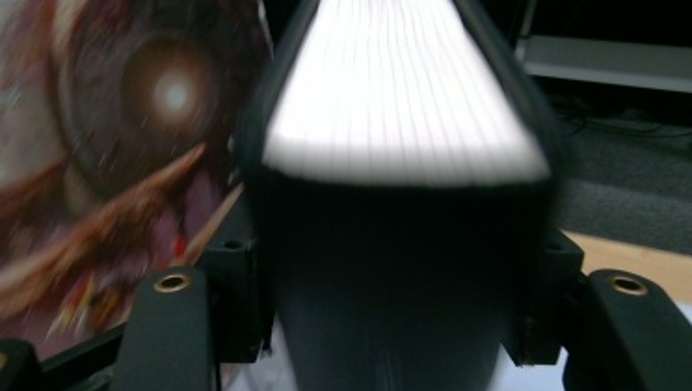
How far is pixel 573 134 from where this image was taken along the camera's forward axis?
5.612ft

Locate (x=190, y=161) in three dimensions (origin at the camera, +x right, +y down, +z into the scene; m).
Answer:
(-0.074, -0.016, 0.191)

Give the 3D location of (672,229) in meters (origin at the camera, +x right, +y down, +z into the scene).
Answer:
(1.021, 0.108, 1.267)

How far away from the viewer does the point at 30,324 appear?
0.142 metres

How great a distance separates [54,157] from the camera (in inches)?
5.55

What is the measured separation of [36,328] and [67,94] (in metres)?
0.085

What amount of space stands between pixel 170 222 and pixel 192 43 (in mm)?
82

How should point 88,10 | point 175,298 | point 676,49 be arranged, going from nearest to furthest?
point 175,298 < point 88,10 < point 676,49

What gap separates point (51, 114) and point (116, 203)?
41 millimetres

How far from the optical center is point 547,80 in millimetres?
1881

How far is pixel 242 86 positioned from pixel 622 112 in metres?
2.105

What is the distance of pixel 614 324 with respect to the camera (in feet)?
0.200

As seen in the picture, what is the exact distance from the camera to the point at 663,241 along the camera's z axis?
1233 millimetres

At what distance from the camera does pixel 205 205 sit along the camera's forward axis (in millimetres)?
204

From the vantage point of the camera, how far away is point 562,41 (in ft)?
4.839

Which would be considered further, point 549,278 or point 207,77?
point 207,77

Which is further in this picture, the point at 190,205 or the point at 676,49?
the point at 676,49

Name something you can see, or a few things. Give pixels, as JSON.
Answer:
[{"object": "black book", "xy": [395, 207]}]
